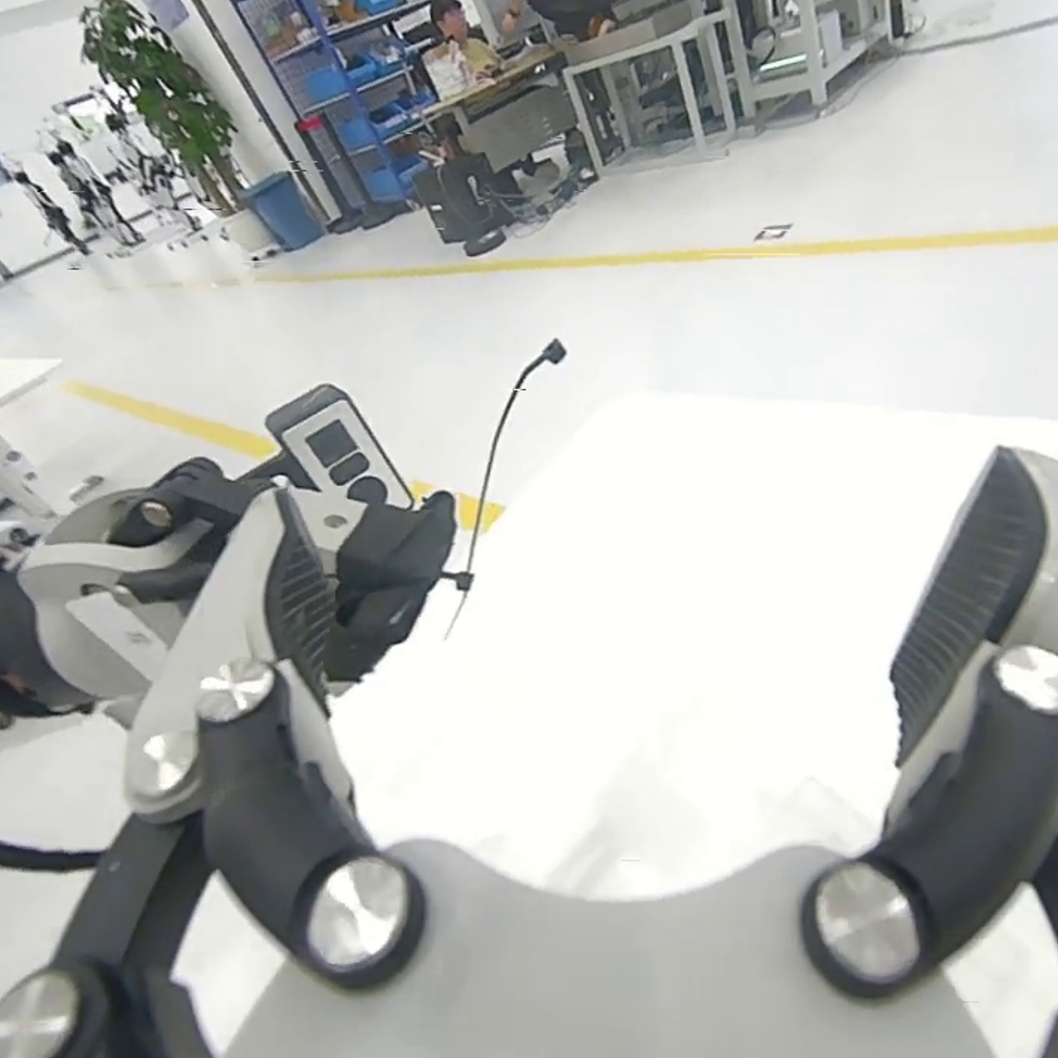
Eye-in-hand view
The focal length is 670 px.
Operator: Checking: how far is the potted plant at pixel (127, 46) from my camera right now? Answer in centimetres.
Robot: 437.0cm
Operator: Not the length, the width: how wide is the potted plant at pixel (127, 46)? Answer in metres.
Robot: 0.512m
